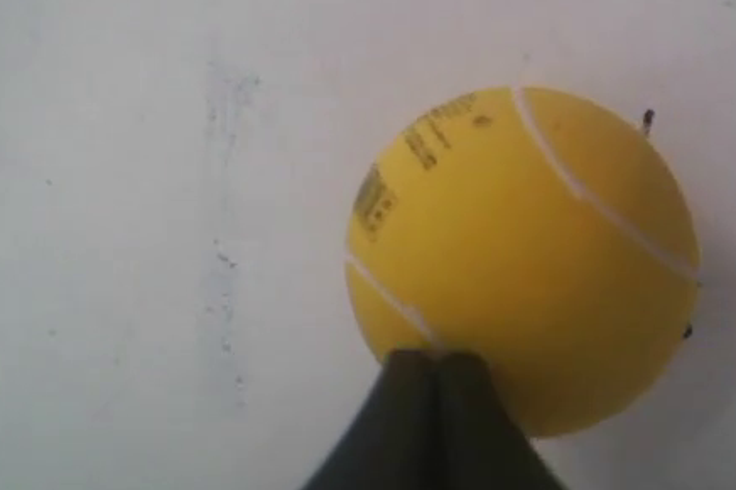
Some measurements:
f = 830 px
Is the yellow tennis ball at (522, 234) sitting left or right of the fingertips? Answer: Right
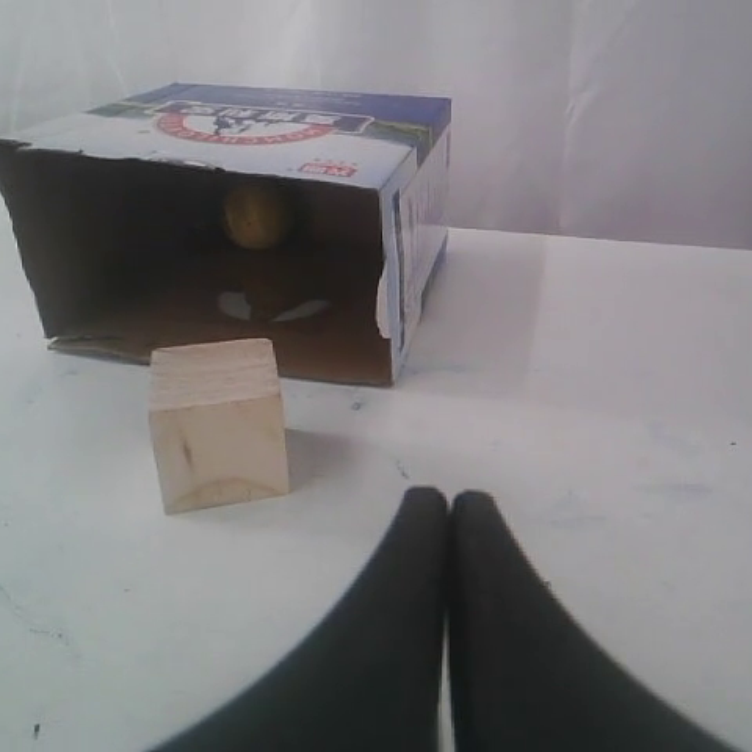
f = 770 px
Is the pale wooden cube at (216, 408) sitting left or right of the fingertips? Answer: Left
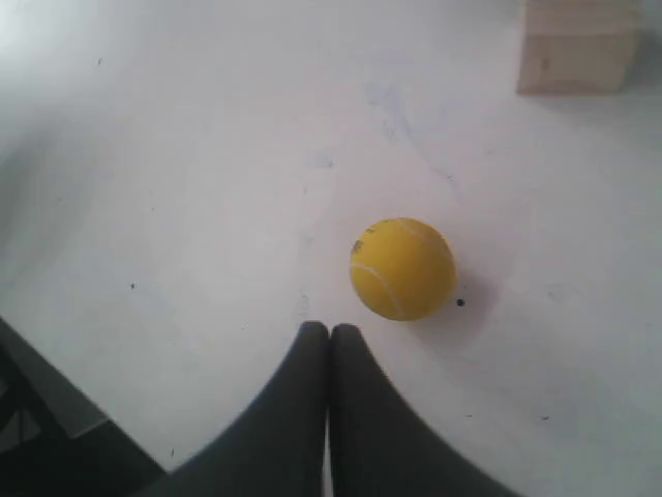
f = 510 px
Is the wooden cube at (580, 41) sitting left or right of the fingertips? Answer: Right
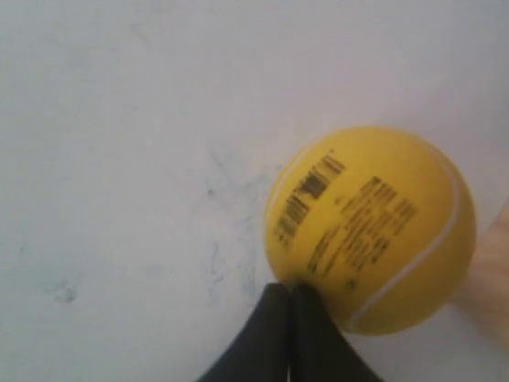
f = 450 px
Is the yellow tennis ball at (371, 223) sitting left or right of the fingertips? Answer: Right
